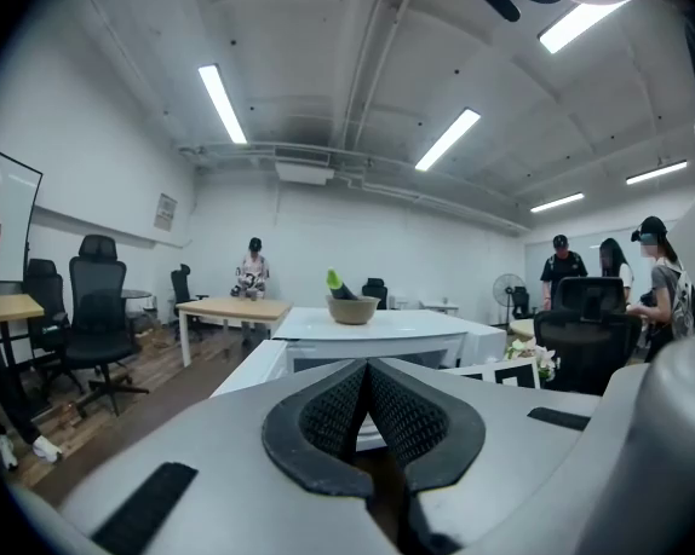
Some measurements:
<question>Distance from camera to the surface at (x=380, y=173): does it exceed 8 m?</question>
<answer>No</answer>
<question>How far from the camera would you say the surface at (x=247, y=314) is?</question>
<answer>1.55 m</answer>
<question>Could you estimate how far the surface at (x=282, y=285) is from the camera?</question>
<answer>3.46 m</answer>
